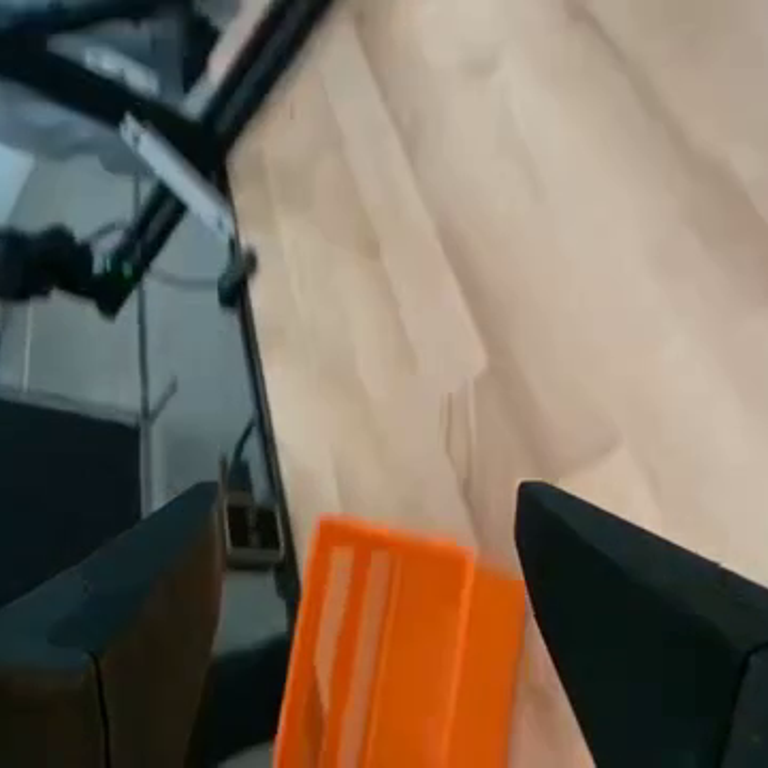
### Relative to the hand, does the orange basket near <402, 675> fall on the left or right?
right

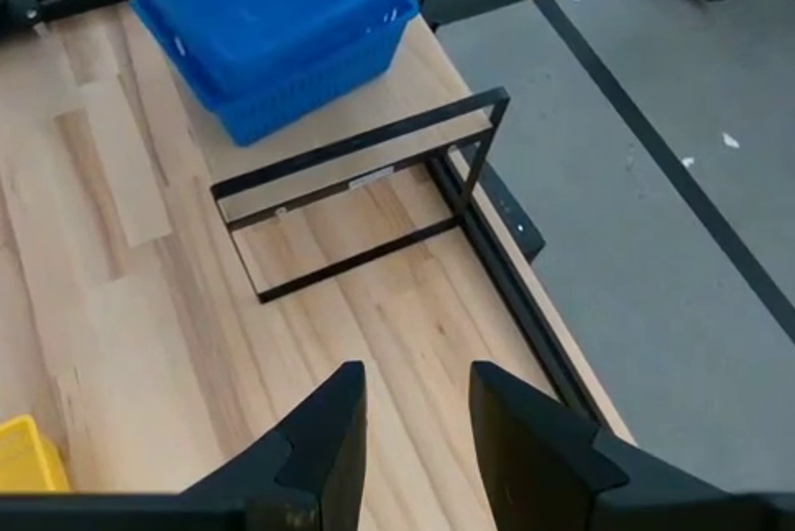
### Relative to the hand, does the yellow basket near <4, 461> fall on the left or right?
left

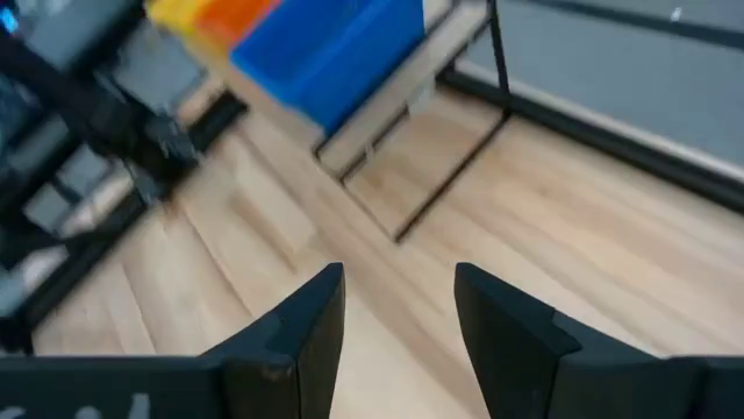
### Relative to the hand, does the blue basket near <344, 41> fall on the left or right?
left

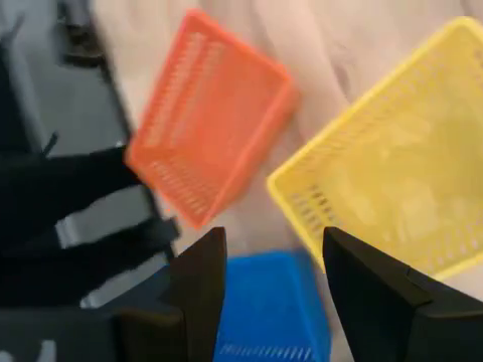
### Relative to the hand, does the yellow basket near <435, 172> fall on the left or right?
right

